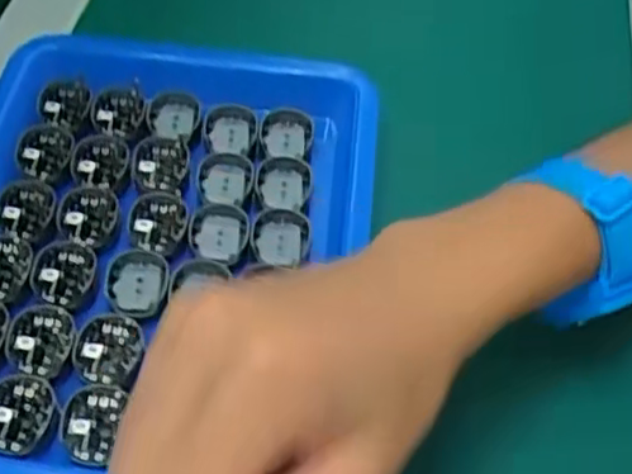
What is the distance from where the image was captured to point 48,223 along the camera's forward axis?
1.085 feet

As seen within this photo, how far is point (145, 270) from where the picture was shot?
32.2cm

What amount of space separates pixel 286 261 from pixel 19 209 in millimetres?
116

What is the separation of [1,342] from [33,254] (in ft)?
0.131

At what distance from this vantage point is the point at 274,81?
37.2 centimetres

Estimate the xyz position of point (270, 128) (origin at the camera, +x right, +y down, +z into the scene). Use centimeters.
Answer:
(-2.1, -5.0, 37.0)

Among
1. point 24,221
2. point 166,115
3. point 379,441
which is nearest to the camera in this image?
point 379,441

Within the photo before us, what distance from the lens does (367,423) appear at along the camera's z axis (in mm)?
203

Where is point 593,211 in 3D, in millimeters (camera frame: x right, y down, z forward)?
(93, -9, 272)

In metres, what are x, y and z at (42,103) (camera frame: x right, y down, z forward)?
(-0.128, -0.063, 0.369)

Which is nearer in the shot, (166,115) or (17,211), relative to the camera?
(17,211)

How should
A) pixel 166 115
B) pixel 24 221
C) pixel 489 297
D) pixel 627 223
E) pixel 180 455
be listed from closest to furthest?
pixel 180 455, pixel 489 297, pixel 627 223, pixel 24 221, pixel 166 115

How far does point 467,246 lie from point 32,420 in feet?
0.541

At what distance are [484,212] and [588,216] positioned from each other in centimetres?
3.4

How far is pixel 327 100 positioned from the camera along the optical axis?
37.8 centimetres

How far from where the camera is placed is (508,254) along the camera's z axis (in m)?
0.253

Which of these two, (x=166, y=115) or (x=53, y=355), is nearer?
(x=53, y=355)

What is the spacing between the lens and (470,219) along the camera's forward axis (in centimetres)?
26.5

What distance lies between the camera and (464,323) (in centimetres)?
23.6

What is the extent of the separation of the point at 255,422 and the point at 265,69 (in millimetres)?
221

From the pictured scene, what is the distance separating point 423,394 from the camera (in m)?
0.219

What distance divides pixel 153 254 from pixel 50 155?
0.240ft

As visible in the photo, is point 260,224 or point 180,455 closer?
point 180,455
